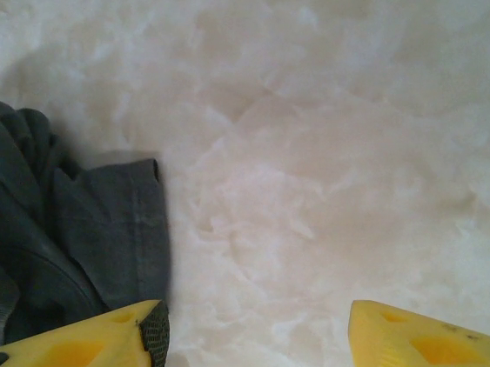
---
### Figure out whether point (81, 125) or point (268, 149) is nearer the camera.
Point (268, 149)

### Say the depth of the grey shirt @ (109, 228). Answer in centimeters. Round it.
About 25cm

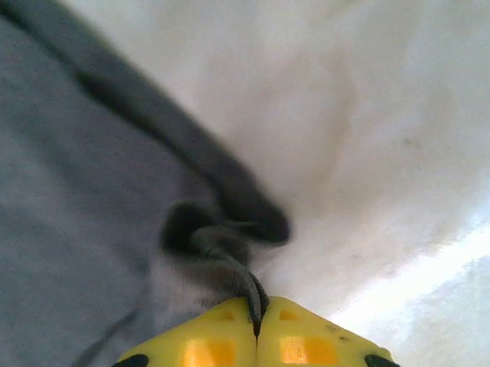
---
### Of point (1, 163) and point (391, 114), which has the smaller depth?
Point (391, 114)

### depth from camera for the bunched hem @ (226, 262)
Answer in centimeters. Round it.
About 11cm

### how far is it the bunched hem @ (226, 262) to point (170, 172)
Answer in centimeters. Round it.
About 4cm

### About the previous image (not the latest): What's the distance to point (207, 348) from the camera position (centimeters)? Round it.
About 23cm

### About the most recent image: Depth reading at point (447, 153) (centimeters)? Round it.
About 9cm

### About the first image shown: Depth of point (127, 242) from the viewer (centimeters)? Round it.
About 25cm

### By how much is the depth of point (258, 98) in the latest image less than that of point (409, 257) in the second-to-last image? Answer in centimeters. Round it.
8cm

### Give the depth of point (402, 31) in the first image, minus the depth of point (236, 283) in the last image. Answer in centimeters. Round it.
8cm

